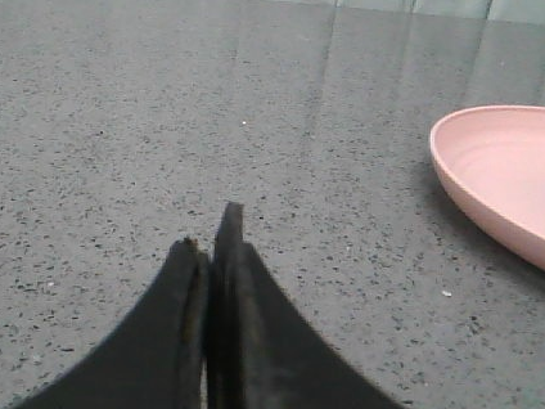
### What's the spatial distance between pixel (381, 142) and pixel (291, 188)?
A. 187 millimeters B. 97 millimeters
B.

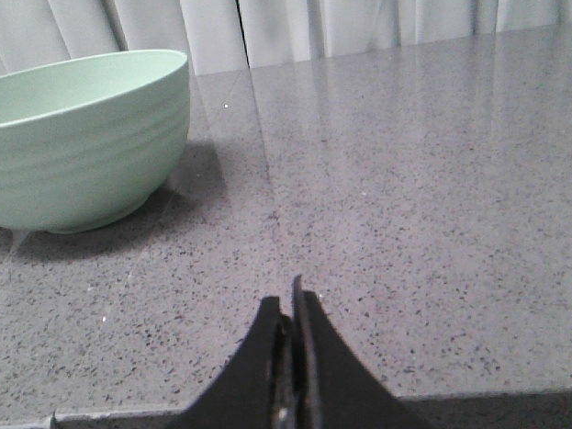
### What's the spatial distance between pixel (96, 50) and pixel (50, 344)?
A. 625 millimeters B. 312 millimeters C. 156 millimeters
A.

